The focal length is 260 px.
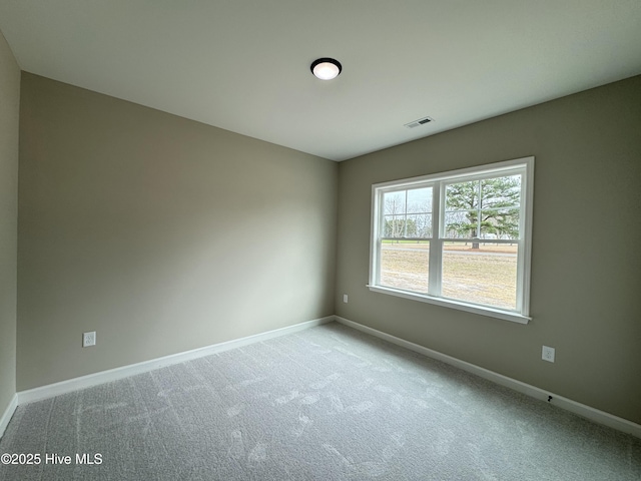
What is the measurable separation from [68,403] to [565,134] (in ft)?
14.8

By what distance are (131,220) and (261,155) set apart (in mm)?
1628

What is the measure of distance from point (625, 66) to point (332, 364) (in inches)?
131

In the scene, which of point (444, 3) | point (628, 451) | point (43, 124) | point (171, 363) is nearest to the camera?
point (444, 3)

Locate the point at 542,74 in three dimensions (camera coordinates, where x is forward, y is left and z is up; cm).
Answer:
(193, -162, 121)

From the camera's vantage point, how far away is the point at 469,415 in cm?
202

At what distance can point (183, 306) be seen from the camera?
279 centimetres

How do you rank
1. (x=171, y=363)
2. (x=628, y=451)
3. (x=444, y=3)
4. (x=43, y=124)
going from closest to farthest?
(x=444, y=3)
(x=628, y=451)
(x=43, y=124)
(x=171, y=363)

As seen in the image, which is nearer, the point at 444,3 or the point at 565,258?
the point at 444,3

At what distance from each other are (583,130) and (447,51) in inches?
54.5

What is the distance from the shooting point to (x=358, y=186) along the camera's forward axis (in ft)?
13.1

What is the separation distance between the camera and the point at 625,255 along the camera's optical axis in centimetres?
194

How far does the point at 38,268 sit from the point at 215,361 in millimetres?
1699

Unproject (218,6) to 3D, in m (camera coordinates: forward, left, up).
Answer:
(1.43, 0.55, 1.26)

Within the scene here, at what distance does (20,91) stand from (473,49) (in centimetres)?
327

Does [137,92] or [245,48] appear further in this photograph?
[137,92]

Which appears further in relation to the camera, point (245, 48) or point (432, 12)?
point (245, 48)

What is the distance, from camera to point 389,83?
2.10 m

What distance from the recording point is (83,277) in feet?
7.40

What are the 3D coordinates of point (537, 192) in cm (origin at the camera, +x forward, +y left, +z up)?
(234, -192, 42)

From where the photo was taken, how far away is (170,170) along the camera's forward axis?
2689 mm

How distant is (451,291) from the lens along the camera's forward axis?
297 cm

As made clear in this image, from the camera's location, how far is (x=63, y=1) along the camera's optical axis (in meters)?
1.41
